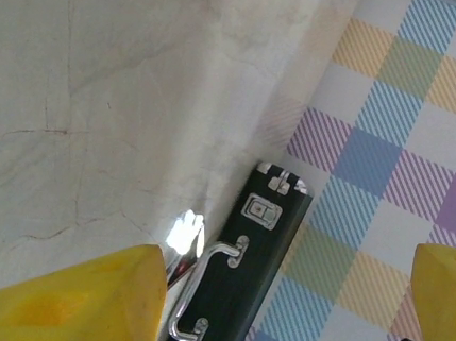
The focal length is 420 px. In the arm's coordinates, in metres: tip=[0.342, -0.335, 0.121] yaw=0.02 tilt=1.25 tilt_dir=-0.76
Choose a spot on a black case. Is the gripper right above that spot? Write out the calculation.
Black case: pixel (257, 229)
Where the gripper would land: left of the picture
Gap right in the picture ≈ 0.028 m
Gap up in the picture ≈ -0.373 m
Picture right, in the arm's axes = (cos(yaw), sin(yaw)) = (cos(0.02), sin(0.02)) = (1.000, 0.020)
Picture up, in the arm's axes = (-sin(yaw), cos(yaw)) = (-0.020, 1.000)
Move = gap right * picture right + gap up * picture up = 0.028 * (1.000, 0.020) + (-0.373) * (-0.020, 1.000) = (0.035, -0.372) m
Goal = tip + move = (0.342, -0.335) + (0.035, -0.372) = (0.377, -0.707) m
Length of the move = sqrt(0.035^2 + (-0.372)^2) = 0.374 m
Lined up (within 0.02 m)? 0.374 >= 0.02, so no
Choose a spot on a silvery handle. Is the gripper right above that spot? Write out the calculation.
Silvery handle: pixel (190, 287)
Where the gripper would land: left of the picture
Gap right in the picture ≈ -0.053 m, ignoring height (the point only appears right of the landing spot because of the viewpoint)
Gap up in the picture ≈ -0.363 m
Picture right, in the arm's axes = (cos(yaw), sin(yaw)) = (cos(0.02), sin(0.02)) = (1.000, 0.020)
Picture up, in the arm's axes = (-sin(yaw), cos(yaw)) = (-0.020, 1.000)
Move = gap right * picture right + gap up * picture up = -0.053 * (1.000, 0.020) + (-0.363) * (-0.020, 1.000) = (-0.046, -0.364) m
Goal = tip + move = (0.342, -0.335) + (-0.046, -0.364) = (0.296, -0.699) m
Length of the move = sqrt((-0.046)^2 + (-0.364)^2) = 0.367 m
Lined up (within 0.02 m)? 0.367 >= 0.02, so no
